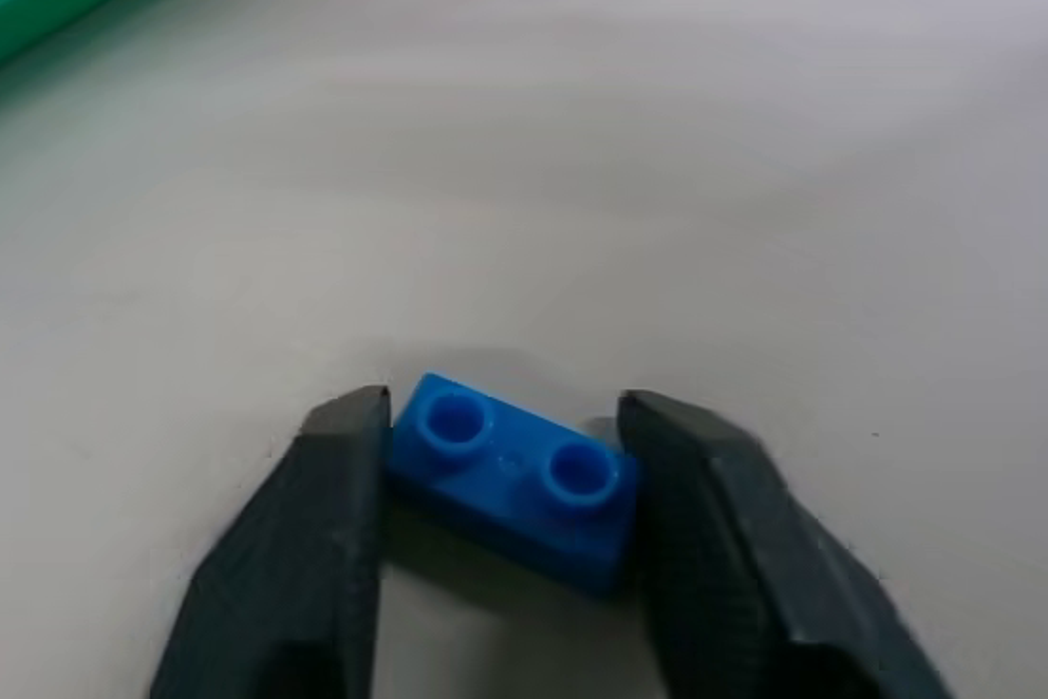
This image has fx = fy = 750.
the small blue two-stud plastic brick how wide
19 mm

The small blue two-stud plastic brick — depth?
95 mm

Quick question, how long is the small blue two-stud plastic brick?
34 mm

